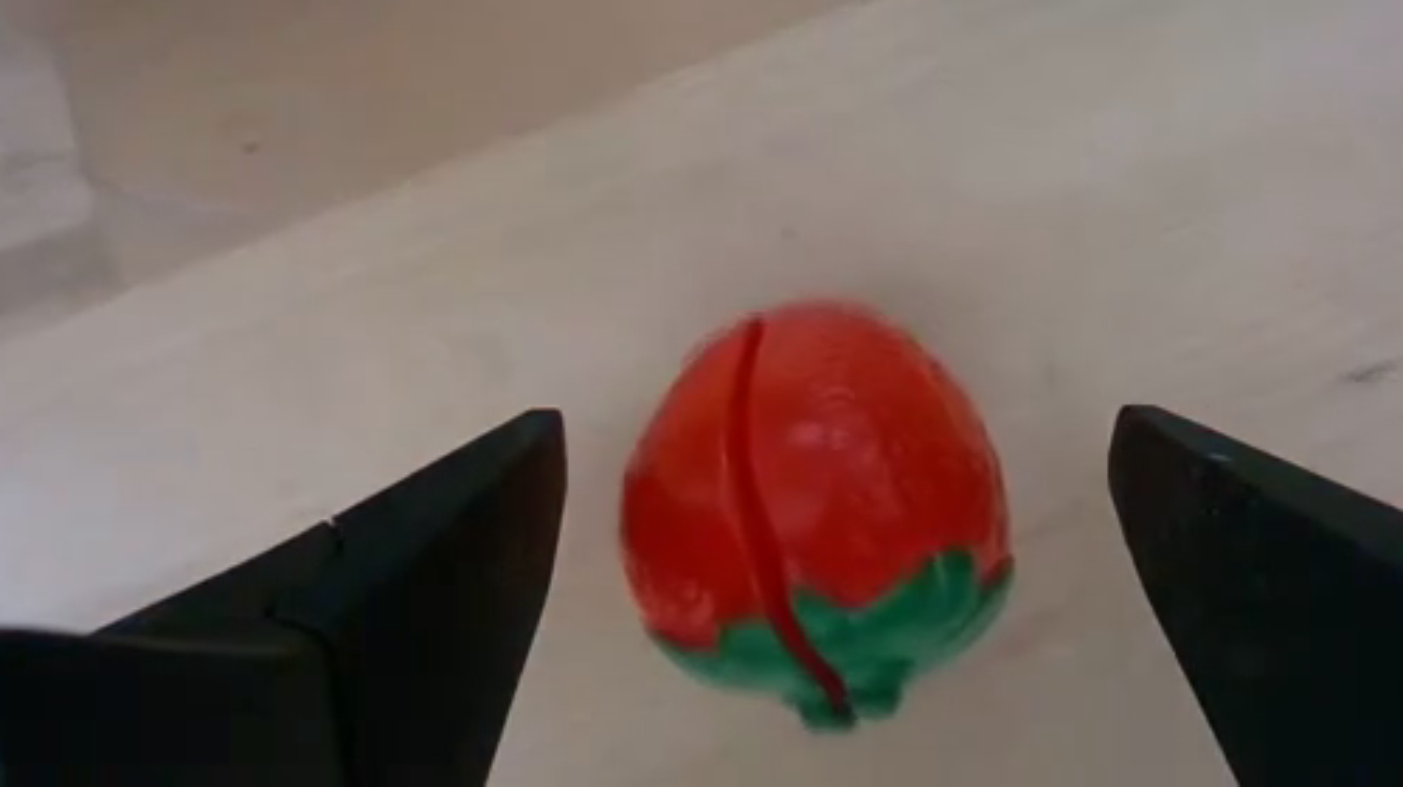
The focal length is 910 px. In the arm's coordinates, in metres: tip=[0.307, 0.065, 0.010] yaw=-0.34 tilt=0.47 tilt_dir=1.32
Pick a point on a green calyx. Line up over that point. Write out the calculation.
Green calyx: at (884, 631)
Spot straight below the gripper: (818, 448)
Gap right in the picture ≈ 0.006 m
Gap up in the picture ≈ -0.017 m
Picture right, in the arm's axes = (cos(yaw), sin(yaw)) = (cos(-0.34), sin(-0.34)) = (0.943, -0.333)
Picture up, in the arm's axes = (-sin(yaw), cos(yaw)) = (0.333, 0.943)
Move = gap right × picture right + gap up × picture up = 0.006 × (0.943, -0.333) + (-0.017) × (0.333, 0.943) = (0.000, -0.018) m
Target = tip + move = (0.307, 0.065) + (0.000, -0.018) = (0.307, 0.047) m
Distance to move = √(0.000² + (-0.018)²) = 0.018 m
Already lined up (within 0.02 m)? 0.018 < 0.02, so yes
